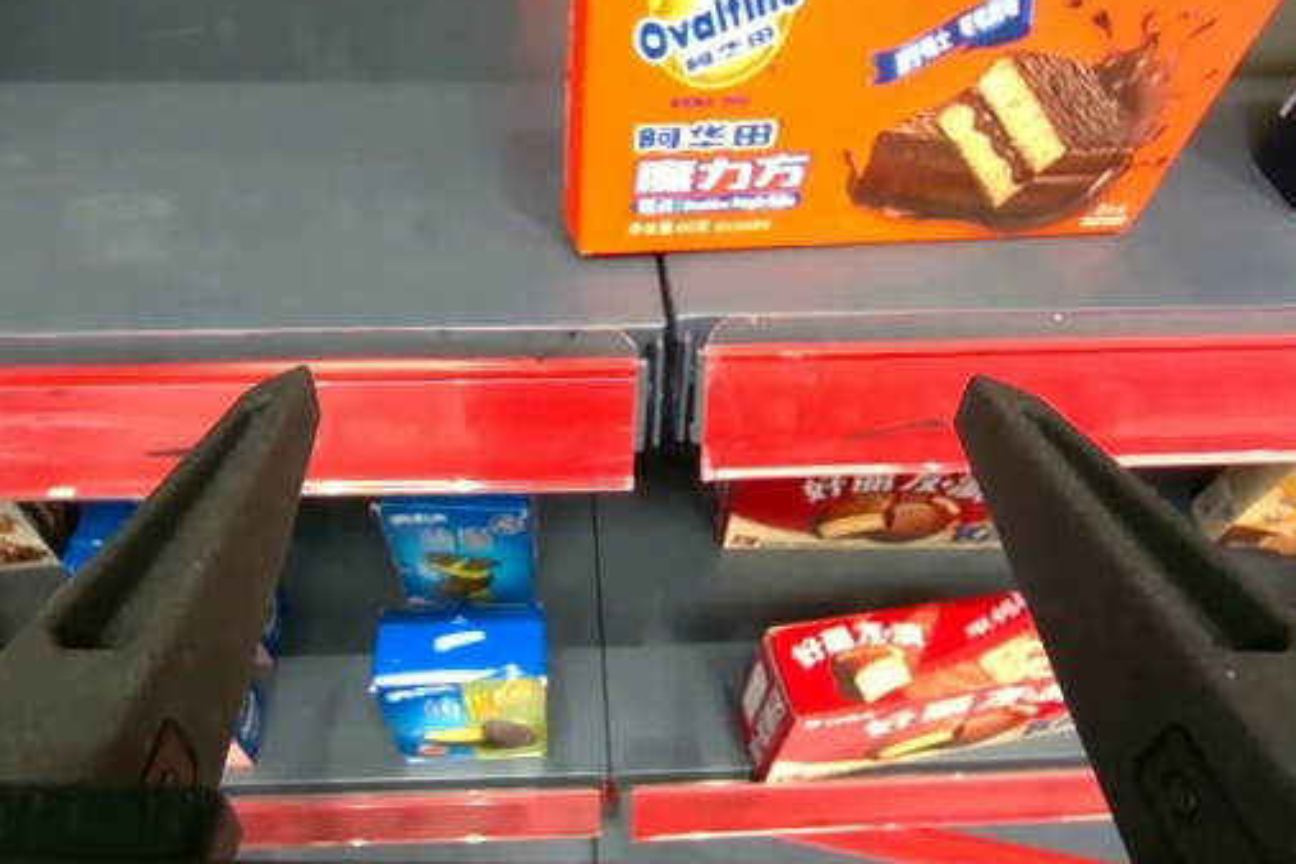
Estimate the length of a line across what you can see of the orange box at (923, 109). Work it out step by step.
Physical size ≈ 17.5 cm
Opposite edges: (571, 109), (1207, 109)
Size in pixels = 1207 - 571 = 636 px
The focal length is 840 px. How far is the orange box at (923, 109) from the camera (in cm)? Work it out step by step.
Depth = focal length × physical size / size in pixels = 840 × 17.5 / 636 = 23.1 cm
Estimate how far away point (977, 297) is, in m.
0.239
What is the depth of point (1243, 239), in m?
0.257
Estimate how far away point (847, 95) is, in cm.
21.6
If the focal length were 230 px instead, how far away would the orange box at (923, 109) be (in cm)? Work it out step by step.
Depth = focal length × physical size / size in pixels = 230 × 17.5 / 636 = 6.3 cm
